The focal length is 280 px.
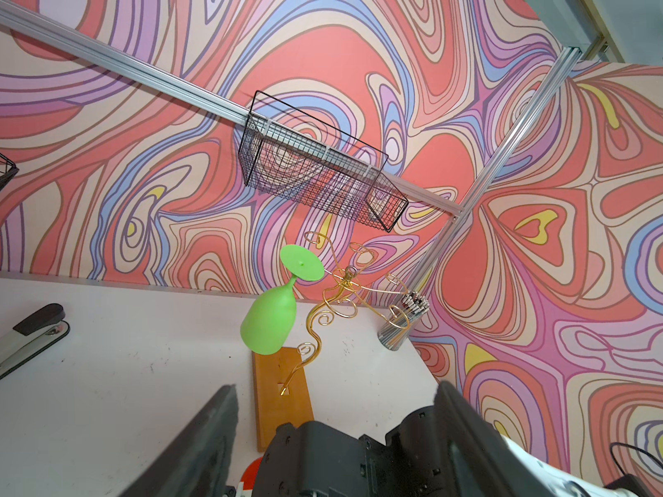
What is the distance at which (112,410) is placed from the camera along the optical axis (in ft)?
1.546

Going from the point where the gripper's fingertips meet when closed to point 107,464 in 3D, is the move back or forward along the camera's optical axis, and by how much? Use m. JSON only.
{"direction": "forward", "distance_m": 0.324}

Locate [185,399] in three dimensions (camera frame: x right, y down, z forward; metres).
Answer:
(-0.281, 0.270, 0.535)

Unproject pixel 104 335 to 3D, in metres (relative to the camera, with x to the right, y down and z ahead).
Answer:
(-0.457, 0.163, 0.558)

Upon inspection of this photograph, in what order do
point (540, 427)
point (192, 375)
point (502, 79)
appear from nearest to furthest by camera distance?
point (192, 375) < point (540, 427) < point (502, 79)

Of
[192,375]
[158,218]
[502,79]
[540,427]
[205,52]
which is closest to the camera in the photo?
[205,52]

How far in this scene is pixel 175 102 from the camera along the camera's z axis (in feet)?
1.781

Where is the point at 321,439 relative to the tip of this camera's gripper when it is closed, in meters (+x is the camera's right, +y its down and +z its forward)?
(-0.006, 0.072, 0.096)

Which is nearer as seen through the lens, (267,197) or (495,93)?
(267,197)

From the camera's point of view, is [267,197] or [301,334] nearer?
[267,197]

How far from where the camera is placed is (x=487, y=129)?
85.6 cm

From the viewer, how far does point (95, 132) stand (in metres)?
0.520

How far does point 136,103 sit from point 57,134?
146mm

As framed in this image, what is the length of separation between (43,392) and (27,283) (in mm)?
251

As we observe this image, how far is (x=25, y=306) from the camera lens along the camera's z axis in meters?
0.535

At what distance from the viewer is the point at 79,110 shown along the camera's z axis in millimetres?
494

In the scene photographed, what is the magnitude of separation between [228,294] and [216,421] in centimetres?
79.1

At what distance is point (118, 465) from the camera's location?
16.64 inches

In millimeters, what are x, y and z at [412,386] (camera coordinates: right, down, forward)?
(245, 387, 843)

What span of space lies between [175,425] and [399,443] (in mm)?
450

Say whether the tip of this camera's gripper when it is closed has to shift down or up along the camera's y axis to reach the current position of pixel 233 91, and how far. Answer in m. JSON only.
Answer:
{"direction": "up", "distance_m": 0.355}

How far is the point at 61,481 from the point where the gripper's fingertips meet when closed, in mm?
534

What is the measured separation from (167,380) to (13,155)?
47.1 cm

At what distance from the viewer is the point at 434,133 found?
805 mm

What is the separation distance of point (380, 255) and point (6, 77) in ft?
3.071

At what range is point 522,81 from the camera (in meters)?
0.803
